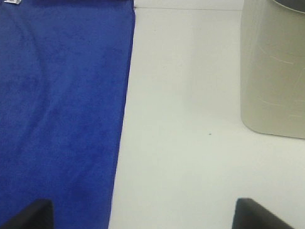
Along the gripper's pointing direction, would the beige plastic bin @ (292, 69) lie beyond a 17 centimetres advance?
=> Yep.
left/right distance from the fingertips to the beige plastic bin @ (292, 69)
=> Right 17.5 centimetres.
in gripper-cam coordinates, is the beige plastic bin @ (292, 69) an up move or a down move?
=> Up.
